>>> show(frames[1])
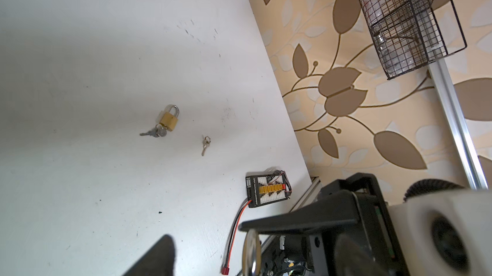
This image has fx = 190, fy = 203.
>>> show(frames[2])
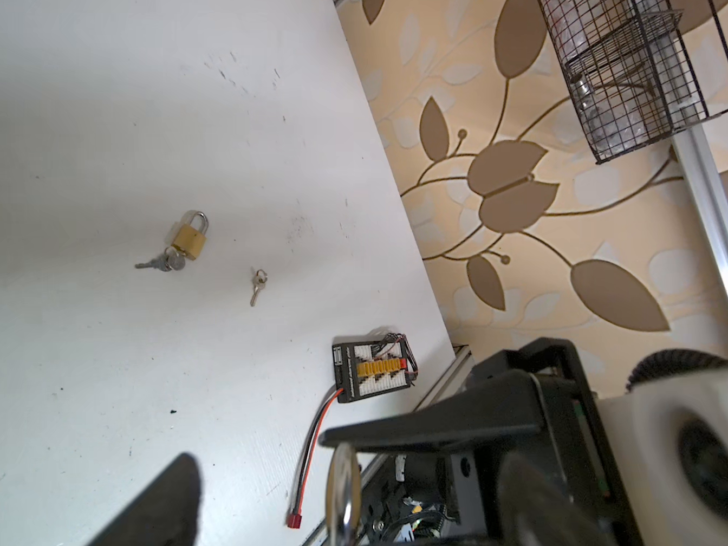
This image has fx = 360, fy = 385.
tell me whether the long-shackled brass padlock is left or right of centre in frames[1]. left
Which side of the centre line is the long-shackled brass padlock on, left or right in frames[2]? left
